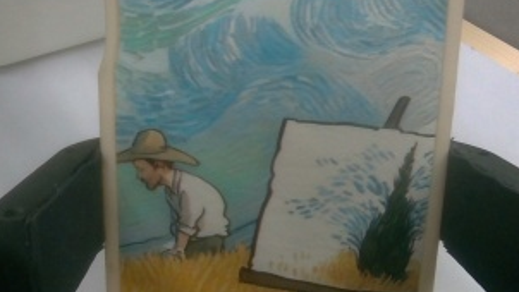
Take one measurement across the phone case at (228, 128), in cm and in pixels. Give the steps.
True size ≈ 7.4 cm
Endpoints: (102, 128), (449, 128)
Size in the image = 449 − 102 = 347 px
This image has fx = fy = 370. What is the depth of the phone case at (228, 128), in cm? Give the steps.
Depth = focal length × true size ÷ size in the image = 370 × 7.4 ÷ 347 = 7.9 cm
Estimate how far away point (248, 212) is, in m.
0.08
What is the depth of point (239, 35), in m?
0.07
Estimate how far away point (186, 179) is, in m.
0.08
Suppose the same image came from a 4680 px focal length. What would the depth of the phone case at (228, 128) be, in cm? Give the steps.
Depth = focal length × true size ÷ size in the image = 4680 × 7.4 ÷ 347 = 99.8 cm
